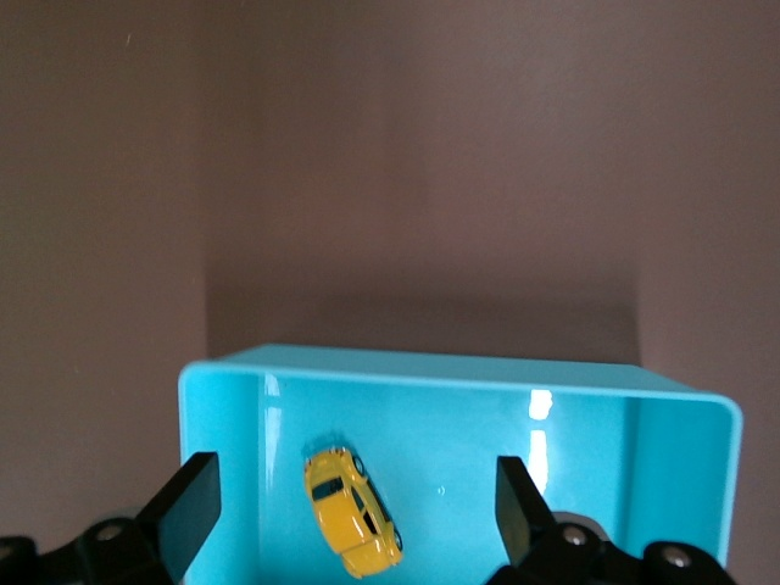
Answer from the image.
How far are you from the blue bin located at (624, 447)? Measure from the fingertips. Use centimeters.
28.2 cm

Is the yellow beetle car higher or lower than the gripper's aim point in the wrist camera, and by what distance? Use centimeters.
Down: 13.1 cm

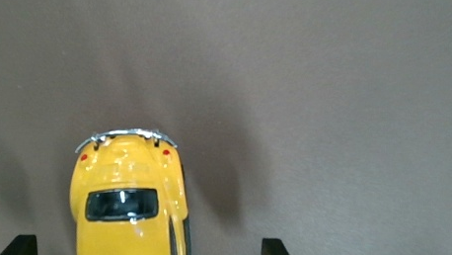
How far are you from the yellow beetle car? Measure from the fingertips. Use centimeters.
4.1 cm

